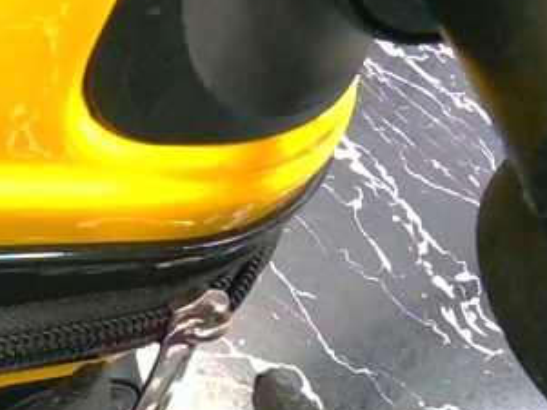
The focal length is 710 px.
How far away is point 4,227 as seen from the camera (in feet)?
0.318

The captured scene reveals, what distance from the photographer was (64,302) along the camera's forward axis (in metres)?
0.116

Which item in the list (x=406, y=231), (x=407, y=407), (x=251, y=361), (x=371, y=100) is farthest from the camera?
(x=371, y=100)

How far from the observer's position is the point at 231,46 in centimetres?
9.1

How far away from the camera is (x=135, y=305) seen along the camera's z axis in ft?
0.408

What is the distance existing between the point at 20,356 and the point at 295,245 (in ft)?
0.740

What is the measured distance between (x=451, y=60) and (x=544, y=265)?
1.514ft

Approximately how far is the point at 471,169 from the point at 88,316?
1.213ft

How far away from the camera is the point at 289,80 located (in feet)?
0.338

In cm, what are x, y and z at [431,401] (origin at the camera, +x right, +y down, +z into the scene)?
(7.0, 8.9, 31.9)

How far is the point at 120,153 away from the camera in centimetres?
9.7

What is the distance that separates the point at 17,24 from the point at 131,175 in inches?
1.20

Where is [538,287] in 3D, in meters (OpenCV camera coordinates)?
(0.030, 0.010, 0.085)

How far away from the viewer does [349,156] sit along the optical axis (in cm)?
39.4

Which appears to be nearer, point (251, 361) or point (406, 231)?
point (251, 361)

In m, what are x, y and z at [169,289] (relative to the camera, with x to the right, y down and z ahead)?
(-0.019, 0.016, 0.128)

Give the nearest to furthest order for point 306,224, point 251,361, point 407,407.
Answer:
1. point 251,361
2. point 407,407
3. point 306,224

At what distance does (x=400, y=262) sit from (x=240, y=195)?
0.262m

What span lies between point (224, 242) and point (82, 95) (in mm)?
45

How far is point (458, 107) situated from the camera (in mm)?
491

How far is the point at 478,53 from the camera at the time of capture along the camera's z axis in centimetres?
8.0

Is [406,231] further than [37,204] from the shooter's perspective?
Yes

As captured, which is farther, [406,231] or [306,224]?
[406,231]
